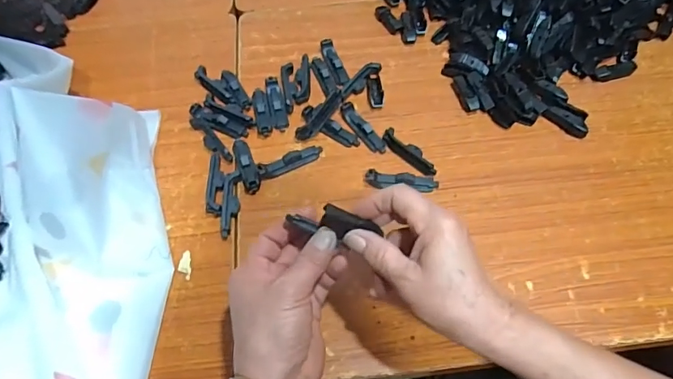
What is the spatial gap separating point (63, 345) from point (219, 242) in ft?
0.520

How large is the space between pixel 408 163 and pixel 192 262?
0.248 meters

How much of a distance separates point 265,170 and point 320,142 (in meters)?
0.073

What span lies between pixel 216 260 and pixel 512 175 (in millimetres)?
326

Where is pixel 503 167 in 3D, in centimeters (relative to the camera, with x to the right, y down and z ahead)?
(18.4, -2.4, 49.8)

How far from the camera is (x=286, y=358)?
29.4cm

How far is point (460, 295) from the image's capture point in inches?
11.59

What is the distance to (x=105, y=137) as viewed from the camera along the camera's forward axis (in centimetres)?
44.3

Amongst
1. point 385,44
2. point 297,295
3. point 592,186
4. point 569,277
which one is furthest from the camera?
point 385,44

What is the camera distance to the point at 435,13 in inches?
24.46

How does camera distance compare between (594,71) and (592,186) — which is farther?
(594,71)

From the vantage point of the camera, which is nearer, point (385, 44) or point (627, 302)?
point (627, 302)

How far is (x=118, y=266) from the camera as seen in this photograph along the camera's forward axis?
0.450m

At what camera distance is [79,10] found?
2.157ft

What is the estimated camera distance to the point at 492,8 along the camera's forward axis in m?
0.572

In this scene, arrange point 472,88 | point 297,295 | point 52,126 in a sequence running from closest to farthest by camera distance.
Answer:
point 297,295 < point 52,126 < point 472,88

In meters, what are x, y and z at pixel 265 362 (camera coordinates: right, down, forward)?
(-0.045, 0.111, 0.291)

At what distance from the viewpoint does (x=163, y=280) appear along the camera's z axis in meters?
0.439

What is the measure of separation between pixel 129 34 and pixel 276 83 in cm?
23.3

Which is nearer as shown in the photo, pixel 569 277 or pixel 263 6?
pixel 569 277

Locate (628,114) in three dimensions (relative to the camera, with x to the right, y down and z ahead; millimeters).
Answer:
(346, -89, 532)

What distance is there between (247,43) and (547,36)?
0.380m

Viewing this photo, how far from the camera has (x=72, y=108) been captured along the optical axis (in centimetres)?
40.6
